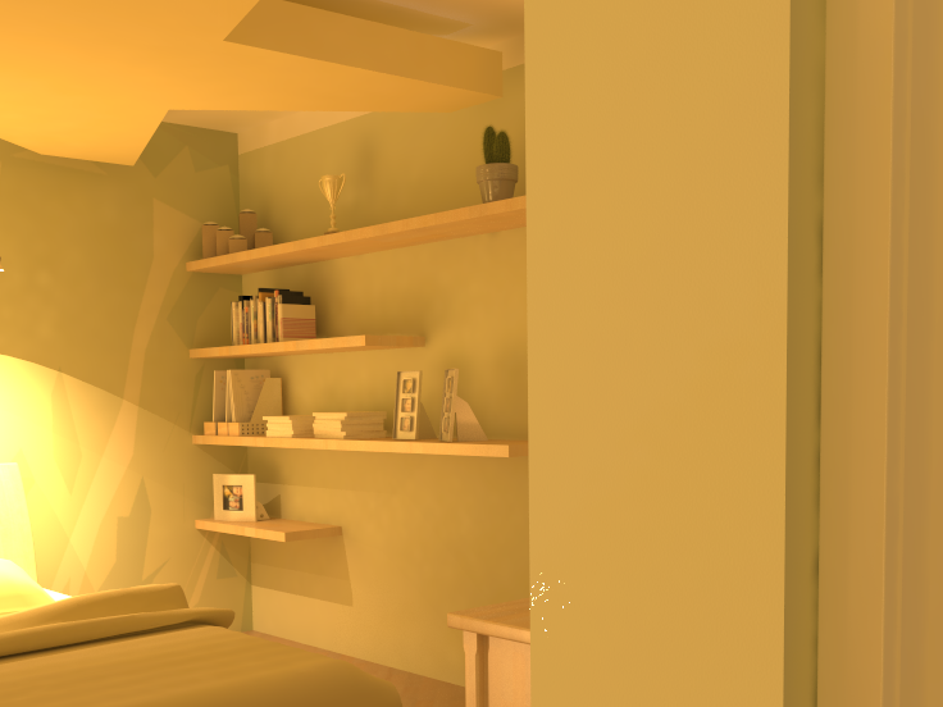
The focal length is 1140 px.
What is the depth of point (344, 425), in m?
4.65
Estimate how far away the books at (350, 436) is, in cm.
465.9
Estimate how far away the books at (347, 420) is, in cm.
464.7
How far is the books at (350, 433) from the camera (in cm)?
465.8
